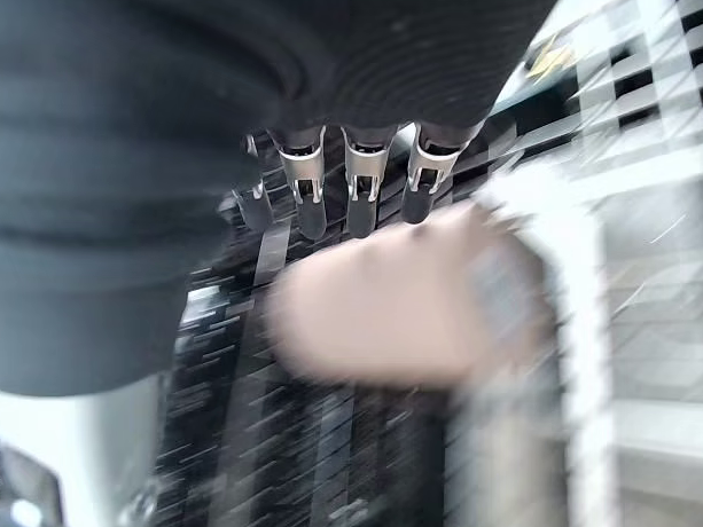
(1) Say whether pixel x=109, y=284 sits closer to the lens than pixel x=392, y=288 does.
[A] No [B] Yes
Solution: [B] Yes
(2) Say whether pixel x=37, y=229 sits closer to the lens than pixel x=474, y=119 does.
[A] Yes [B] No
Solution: [A] Yes
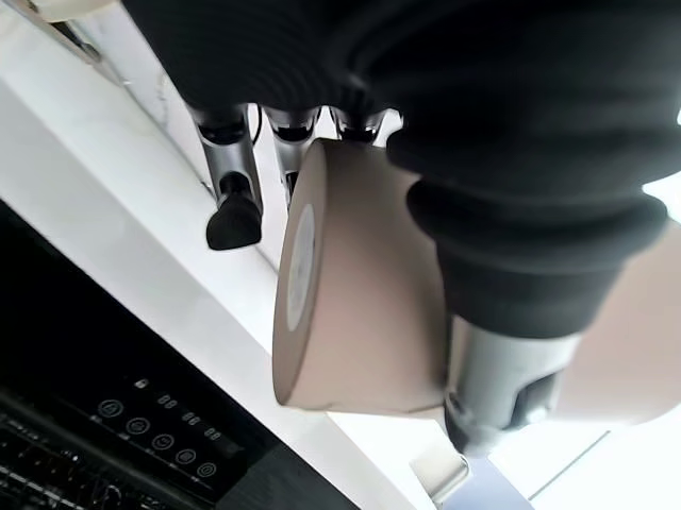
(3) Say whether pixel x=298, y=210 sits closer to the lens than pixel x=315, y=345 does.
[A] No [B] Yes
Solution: [A] No
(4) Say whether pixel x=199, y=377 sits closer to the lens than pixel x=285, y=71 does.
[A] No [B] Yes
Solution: [A] No
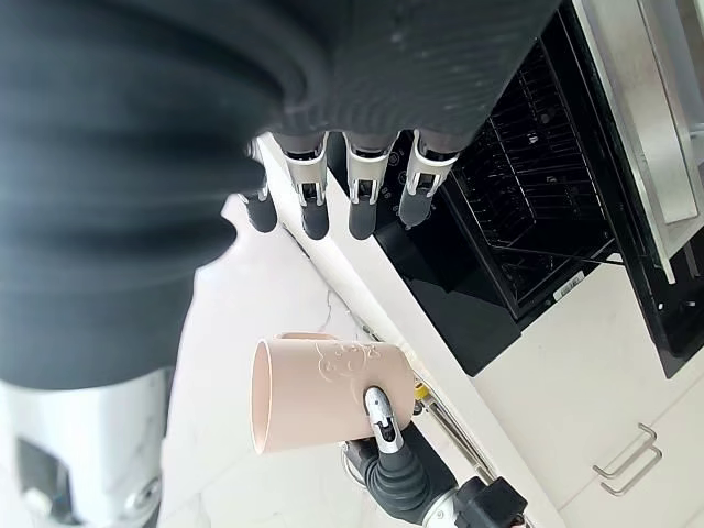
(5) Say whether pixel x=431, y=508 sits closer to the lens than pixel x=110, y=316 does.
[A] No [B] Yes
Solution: [A] No
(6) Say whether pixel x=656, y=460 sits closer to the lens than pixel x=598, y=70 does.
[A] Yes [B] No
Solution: [B] No
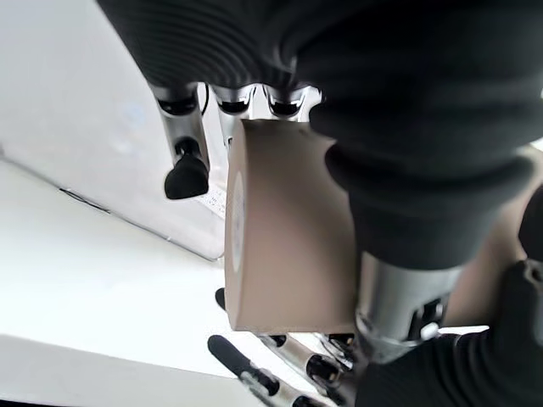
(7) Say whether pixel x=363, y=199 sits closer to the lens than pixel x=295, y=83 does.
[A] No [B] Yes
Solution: [B] Yes
